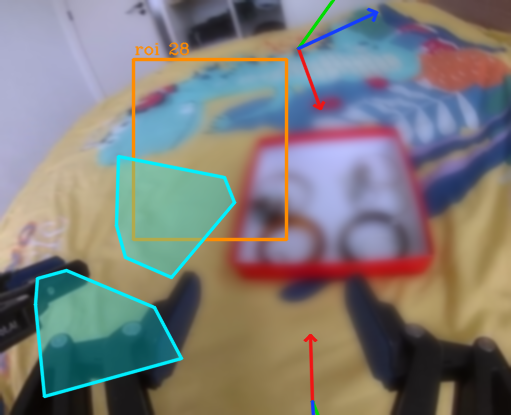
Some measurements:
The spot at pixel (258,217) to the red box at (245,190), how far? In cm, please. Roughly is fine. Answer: 4
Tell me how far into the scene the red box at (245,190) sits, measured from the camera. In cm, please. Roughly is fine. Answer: 33
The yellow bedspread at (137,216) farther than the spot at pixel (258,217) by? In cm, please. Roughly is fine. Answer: 8
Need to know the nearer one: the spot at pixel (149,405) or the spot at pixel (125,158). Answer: spot at pixel (149,405)
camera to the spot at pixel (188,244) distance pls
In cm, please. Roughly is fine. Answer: 34
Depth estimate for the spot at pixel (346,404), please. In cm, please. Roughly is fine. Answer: 17
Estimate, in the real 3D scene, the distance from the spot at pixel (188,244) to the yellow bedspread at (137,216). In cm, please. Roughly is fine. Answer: 13
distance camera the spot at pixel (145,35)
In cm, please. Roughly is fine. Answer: 160
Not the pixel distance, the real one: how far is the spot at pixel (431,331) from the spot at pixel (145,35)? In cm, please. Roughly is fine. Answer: 225
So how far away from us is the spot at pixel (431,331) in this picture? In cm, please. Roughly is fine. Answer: 18
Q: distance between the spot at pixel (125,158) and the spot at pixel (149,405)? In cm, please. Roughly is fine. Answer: 60
